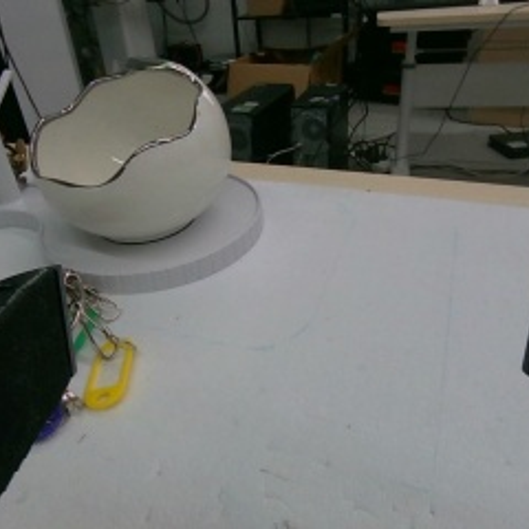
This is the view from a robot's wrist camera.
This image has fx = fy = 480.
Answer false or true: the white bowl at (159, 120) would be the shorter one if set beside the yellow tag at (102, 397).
false
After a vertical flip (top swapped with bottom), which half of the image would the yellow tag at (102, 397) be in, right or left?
left
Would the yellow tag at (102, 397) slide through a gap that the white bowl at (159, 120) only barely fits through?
yes
